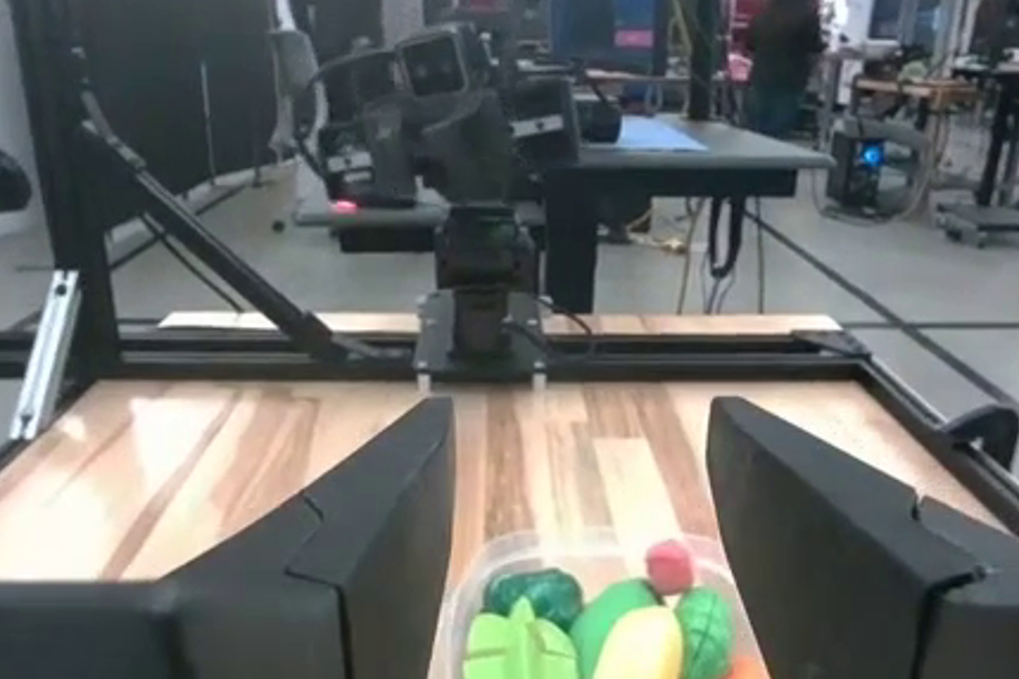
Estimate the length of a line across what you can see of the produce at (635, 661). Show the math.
Physical size ≈ 3.4 cm
Opposite edges: (599, 661), (680, 661)
Size in the image = 680 − 599 = 81 px
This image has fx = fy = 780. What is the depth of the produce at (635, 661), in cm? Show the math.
Depth = focal length × physical size ÷ size in the image = 780 × 3.4 ÷ 81 = 32.7 cm
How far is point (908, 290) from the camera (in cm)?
347.3
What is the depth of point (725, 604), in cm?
39.3
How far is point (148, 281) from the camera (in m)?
3.221
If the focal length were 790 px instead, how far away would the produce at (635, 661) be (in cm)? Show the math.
Depth = focal length × physical size ÷ size in the image = 790 × 3.4 ÷ 81 = 33.2 cm
